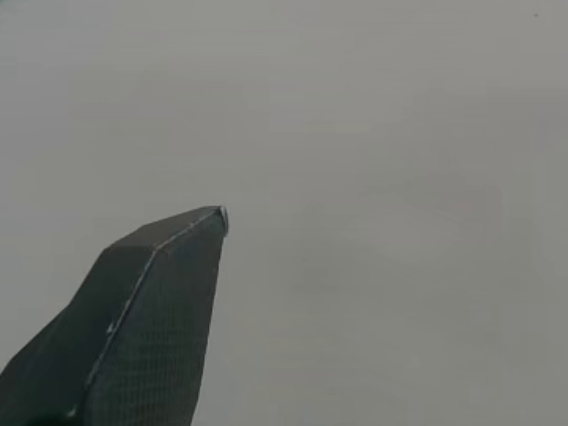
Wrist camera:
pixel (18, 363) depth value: 66 millimetres
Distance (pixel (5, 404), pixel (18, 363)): 5 millimetres
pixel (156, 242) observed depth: 79 millimetres
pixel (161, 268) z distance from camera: 76 millimetres
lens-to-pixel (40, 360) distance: 65 millimetres
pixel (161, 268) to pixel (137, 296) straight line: 7 millimetres
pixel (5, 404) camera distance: 62 millimetres
